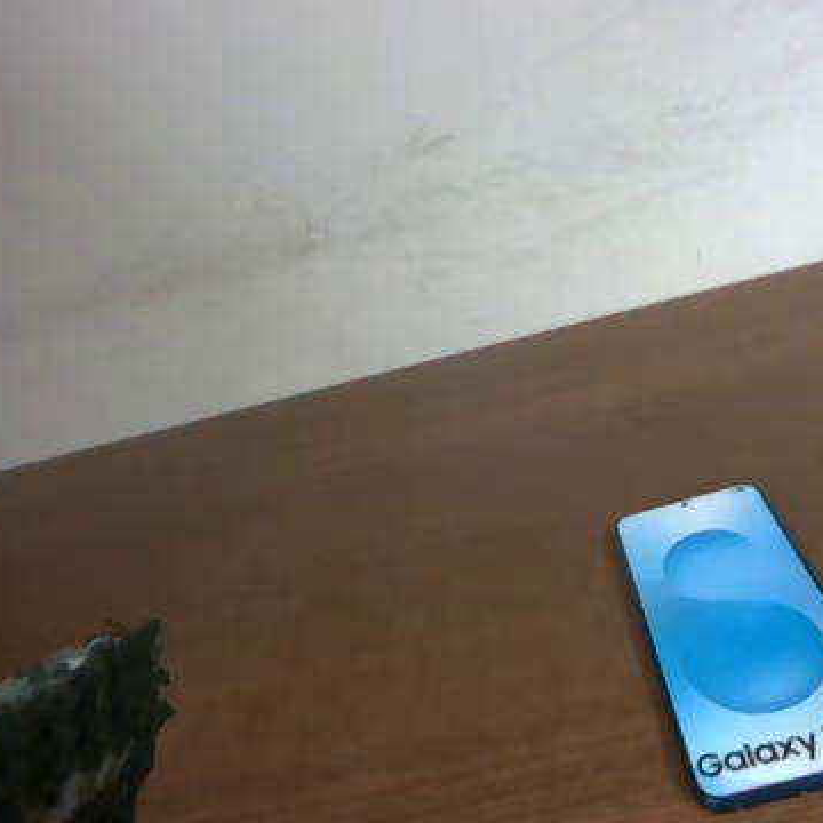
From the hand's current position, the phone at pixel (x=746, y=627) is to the right.
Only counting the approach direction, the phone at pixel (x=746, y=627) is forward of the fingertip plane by 0.16 meters.
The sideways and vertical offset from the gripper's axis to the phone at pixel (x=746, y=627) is 0.09 meters to the right and 0.14 meters down.
